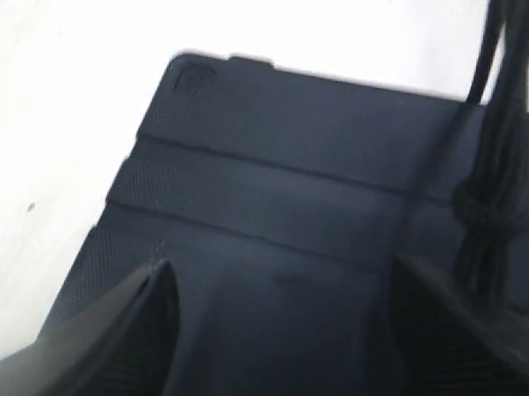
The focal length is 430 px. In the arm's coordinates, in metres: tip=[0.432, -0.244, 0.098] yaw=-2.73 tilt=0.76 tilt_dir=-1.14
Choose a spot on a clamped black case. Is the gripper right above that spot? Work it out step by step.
Clamped black case: at (266, 179)
Where the gripper would land: (287, 328)
Error right in the image: about -0.008 m
Error up in the image: about 0.068 m
Image right, in the arm's axes = (cos(yaw), sin(yaw)) = (cos(-2.73), sin(-2.73)) = (-0.916, -0.400)
Image up, in the arm's axes = (-sin(yaw), cos(yaw)) = (0.400, -0.916)
Move = error right * image right + error up * image up = -0.008 * (-0.916, -0.400) + 0.068 * (0.400, -0.916) = (0.035, -0.059) m
Goal = tip + move = (0.432, -0.244) + (0.035, -0.059) = (0.467, -0.303) m
Distance to move = sqrt(0.035^2 + (-0.059)^2) = 0.069 m
Lined up (within 0.02 m)? 0.069 >= 0.02, so no
